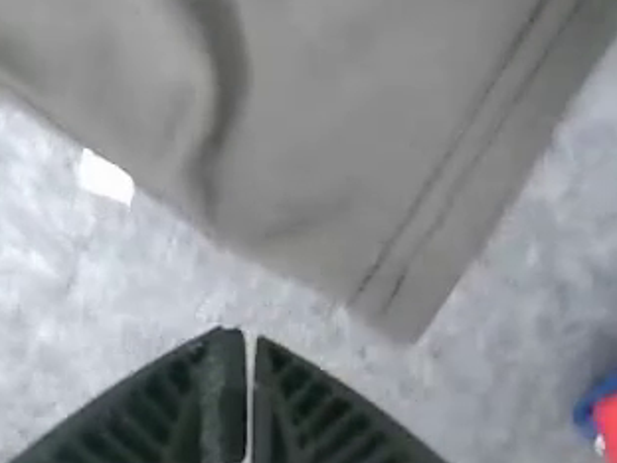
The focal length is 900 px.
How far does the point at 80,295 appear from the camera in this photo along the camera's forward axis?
9.42 inches

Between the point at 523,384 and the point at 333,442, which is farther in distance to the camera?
the point at 523,384

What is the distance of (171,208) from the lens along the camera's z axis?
9.07 inches

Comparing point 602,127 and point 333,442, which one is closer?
point 333,442

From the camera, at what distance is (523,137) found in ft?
0.741

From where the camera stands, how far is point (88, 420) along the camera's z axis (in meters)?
0.107

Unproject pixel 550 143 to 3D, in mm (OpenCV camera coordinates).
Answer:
(61, -22, 227)

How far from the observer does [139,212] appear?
0.230 metres

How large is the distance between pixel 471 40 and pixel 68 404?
0.483 feet

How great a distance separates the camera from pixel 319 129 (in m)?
0.223

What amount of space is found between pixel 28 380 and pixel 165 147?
0.260 feet

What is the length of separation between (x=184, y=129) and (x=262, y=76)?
0.077ft

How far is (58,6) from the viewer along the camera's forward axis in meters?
0.210

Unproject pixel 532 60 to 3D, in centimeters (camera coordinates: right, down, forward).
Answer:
(5.4, -4.2, 21.8)

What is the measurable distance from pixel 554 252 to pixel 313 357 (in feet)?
0.231

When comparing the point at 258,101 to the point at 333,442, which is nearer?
the point at 333,442

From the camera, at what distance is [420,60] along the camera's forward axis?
21.8 centimetres

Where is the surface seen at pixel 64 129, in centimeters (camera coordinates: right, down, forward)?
(-6.1, -2.5, 22.1)

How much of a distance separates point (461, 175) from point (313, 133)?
3.9 centimetres

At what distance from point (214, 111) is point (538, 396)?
12.1 centimetres

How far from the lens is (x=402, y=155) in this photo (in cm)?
22.7
